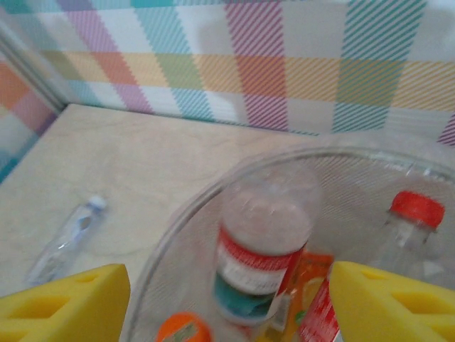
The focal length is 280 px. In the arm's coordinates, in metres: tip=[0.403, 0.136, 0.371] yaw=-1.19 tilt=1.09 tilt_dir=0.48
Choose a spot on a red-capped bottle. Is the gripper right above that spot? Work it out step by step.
Red-capped bottle: at (416, 210)
Where the gripper would land: (265, 331)
Error right in the picture ~ 0.111 m
Error up in the picture ~ 0.062 m
Picture right, in the arm's axes = (cos(yaw), sin(yaw)) = (cos(-1.19), sin(-1.19)) = (0.372, -0.928)
Picture up, in the arm's axes = (-sin(yaw), cos(yaw)) = (0.928, 0.372)
Move = error right * picture right + error up * picture up = 0.111 * (0.372, -0.928) + 0.062 * (0.928, 0.372) = (0.099, -0.080) m
Goal = tip + move = (0.403, 0.136) + (0.099, -0.080) = (0.502, 0.056) m
Length of the move = sqrt(0.099**2 + (-0.080)**2) = 0.127 m
Lined up (within 0.02 m)? 0.127 >= 0.02, so no
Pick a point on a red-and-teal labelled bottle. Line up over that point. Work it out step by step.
Red-and-teal labelled bottle: at (263, 249)
Where the gripper would land: (265, 331)
Error right in the picture ~ 0.008 m
Error up in the picture ~ 0.034 m
Picture right, in the arm's axes = (cos(yaw), sin(yaw)) = (cos(-1.19), sin(-1.19)) = (0.372, -0.928)
Picture up, in the arm's axes = (-sin(yaw), cos(yaw)) = (0.928, 0.372)
Move = error right * picture right + error up * picture up = 0.008 * (0.372, -0.928) + 0.034 * (0.928, 0.372) = (0.035, 0.005) m
Goal = tip + move = (0.403, 0.136) + (0.035, 0.005) = (0.438, 0.141) m
Length of the move = sqrt(0.035**2 + 0.005**2) = 0.035 m
Lined up already (within 0.02 m)? 0.035 >= 0.02, so no
